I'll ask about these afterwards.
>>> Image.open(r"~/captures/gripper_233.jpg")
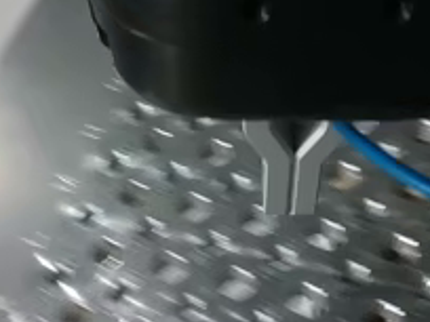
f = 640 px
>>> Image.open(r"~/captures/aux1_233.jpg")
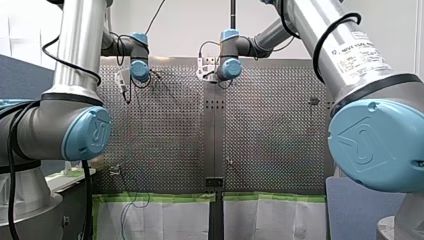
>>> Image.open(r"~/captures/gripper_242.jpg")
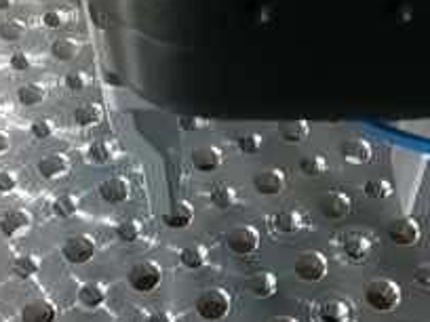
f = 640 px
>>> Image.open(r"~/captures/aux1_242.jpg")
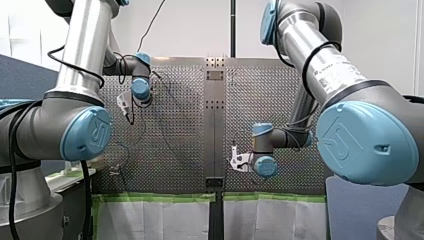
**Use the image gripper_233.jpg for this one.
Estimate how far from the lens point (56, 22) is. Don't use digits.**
twenty-four centimetres

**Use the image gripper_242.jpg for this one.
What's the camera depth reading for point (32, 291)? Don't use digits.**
seventeen centimetres

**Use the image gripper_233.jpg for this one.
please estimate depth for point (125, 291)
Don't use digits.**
eighteen centimetres

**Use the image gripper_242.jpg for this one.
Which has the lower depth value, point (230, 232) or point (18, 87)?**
point (230, 232)

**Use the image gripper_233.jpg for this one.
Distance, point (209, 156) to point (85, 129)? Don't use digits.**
four centimetres

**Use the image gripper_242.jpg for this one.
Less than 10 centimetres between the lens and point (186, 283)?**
no

